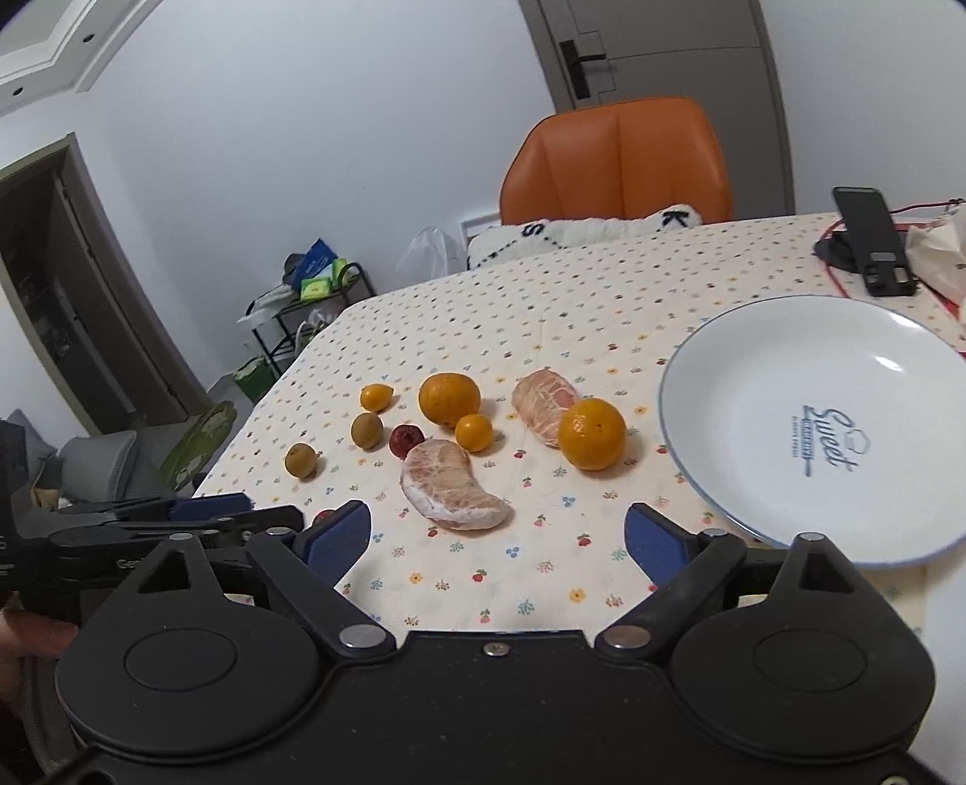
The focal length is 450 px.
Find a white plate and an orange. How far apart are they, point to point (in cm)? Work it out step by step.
White plate: at (850, 374), depth ≈ 22.4 cm
Orange: at (591, 434), depth ≈ 23.7 cm
Difference across the image ≈ 17.9 cm
Depth difference = 23.7 − 22.4 = 1.3 cm
Straight-line distance = √(difference across the image² + depth difference²) = √(17.9² + 1.3²) = 17.9 cm
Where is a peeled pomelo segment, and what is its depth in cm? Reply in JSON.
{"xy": [438, 483], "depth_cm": 26.0}
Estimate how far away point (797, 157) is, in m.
1.230
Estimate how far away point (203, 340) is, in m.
2.407
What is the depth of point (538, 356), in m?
0.369
